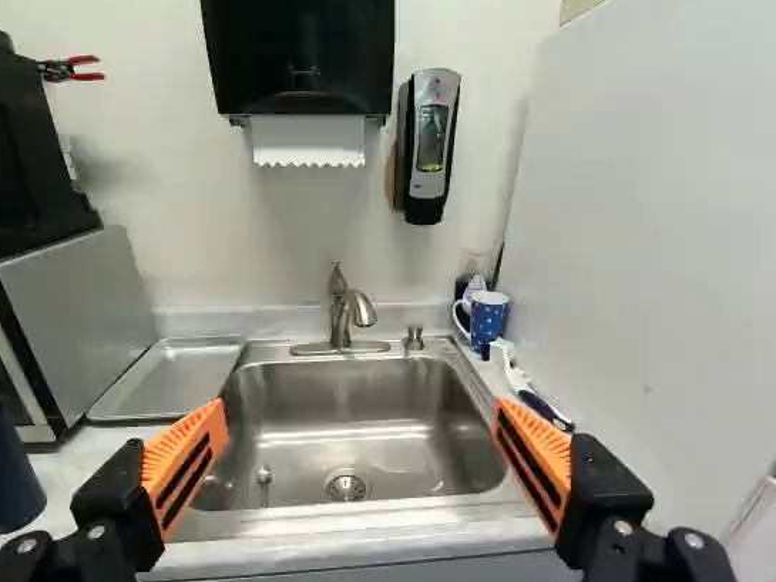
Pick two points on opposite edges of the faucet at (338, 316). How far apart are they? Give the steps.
Real size ≈ 22.6 cm
Opposite edges: (336, 262), (340, 351)
Size in pixels = √((340 − 336)² + (351 − 262)²) = 89 px
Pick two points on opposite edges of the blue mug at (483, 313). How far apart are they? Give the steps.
Real size ≈ 12.1 cm
Opposite edges: (469, 294), (499, 335)
Size in pixels = √((499 − 469)² + (335 − 294)²) = 51 px
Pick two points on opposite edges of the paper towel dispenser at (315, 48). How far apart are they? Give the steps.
Real size ≈ 28.5 cm
Opposite edges: (208, 48), (392, 48)
Size in pixels = 392 − 208 = 184 px
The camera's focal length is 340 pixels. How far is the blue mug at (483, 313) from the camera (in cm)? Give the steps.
Depth = focal length × real size / size in pixels = 340 × 12.1 / 51 = 80.7 cm
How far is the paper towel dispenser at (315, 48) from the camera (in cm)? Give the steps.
Depth = focal length × real size / size in pixels = 340 × 28.5 / 184 = 52.7 cm
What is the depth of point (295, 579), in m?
0.45
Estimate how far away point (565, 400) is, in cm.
63.2
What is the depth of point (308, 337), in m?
0.95
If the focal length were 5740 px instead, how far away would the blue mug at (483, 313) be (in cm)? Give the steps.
Depth = focal length × real size / size in pixels = 5740 × 12.1 / 51 = 1361.8 cm
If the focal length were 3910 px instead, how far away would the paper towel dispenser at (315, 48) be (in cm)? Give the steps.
Depth = focal length × real size / size in pixels = 3910 × 28.5 / 184 = 605.6 cm
